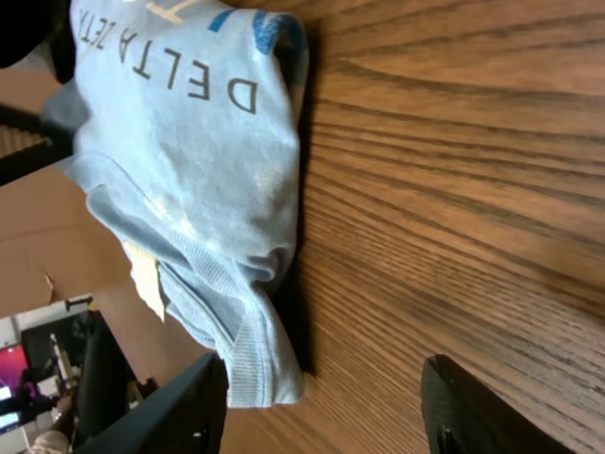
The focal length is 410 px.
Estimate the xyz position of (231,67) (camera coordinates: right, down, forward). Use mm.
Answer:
(-25, -57, 148)

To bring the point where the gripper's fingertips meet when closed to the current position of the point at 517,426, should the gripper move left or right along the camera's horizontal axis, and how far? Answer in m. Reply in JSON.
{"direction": "right", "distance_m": 0.027}

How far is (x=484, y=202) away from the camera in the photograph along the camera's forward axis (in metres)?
0.109

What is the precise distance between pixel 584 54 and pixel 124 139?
7.21 inches

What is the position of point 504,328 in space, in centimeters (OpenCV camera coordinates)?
(5.7, 2.8, 11.1)

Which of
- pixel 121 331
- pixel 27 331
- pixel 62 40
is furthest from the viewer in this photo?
pixel 27 331

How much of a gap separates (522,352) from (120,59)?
0.194 m

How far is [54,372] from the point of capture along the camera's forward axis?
3.159 metres

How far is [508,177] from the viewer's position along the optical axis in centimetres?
10.2

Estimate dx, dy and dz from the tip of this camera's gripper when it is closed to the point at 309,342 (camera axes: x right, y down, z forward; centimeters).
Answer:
(-0.1, 2.0, 10.0)

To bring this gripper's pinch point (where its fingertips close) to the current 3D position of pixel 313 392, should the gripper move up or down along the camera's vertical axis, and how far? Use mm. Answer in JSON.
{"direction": "down", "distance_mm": 47}

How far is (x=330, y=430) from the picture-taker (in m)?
0.195

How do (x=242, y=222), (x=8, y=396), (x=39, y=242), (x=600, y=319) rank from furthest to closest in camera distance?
(x=8, y=396) → (x=39, y=242) → (x=242, y=222) → (x=600, y=319)

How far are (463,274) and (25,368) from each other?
148.70 inches

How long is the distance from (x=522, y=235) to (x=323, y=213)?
80mm

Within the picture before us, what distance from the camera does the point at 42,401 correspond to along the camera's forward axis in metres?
2.900

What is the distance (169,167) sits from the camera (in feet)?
0.568

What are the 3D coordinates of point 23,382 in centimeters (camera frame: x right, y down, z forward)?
(-200.2, 112.0, 302.4)

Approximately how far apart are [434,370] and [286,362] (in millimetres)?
105

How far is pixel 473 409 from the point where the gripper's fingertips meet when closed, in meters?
0.038

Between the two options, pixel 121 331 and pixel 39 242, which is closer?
pixel 121 331

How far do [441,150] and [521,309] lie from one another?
1.92 inches

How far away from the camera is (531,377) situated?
0.107 m

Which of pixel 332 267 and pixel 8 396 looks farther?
pixel 8 396

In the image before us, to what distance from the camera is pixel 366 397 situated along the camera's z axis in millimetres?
168

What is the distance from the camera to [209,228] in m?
0.170
